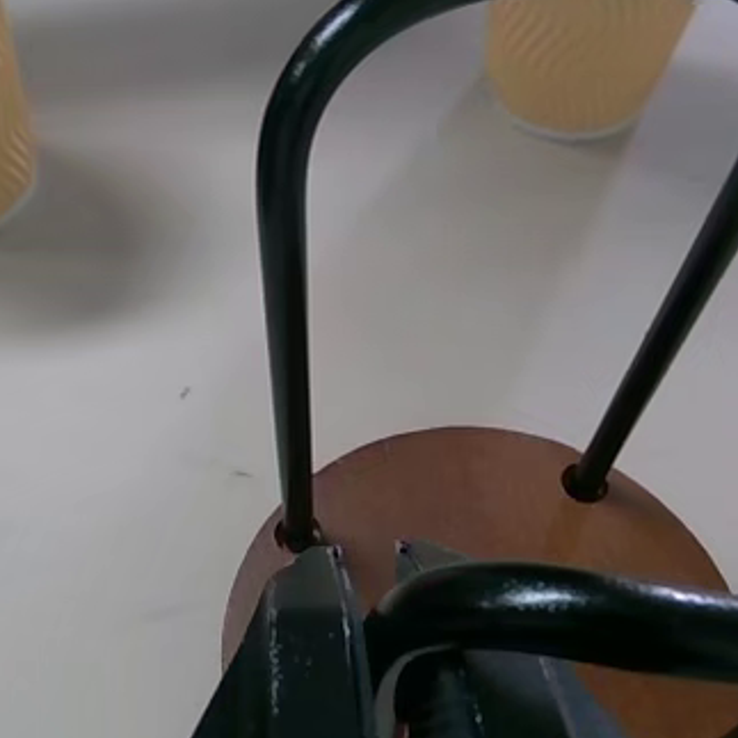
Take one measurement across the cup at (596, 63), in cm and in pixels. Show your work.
Actual span ≈ 5.2 cm
Opposite edges: (487, 63), (666, 63)
Span in the image = 666 − 487 = 179 px
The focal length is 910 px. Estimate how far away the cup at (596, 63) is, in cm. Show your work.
Distance from the camera = focal length × actual span / span in the image = 910 × 5.2 / 179 = 26.4 cm
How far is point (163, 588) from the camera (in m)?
0.218
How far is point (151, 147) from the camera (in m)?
0.288
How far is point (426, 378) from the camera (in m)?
0.243
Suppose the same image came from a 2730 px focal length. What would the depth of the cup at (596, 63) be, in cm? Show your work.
Distance from the camera = focal length × actual span / span in the image = 2730 × 5.2 / 179 = 79.3 cm
